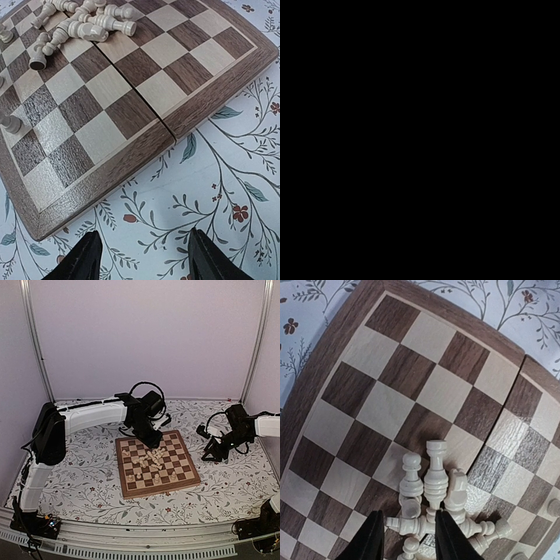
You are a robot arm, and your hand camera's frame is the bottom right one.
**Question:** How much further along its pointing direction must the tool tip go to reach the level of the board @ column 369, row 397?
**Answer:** 65 millimetres forward.

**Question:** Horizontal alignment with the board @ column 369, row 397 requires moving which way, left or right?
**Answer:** The answer is left.

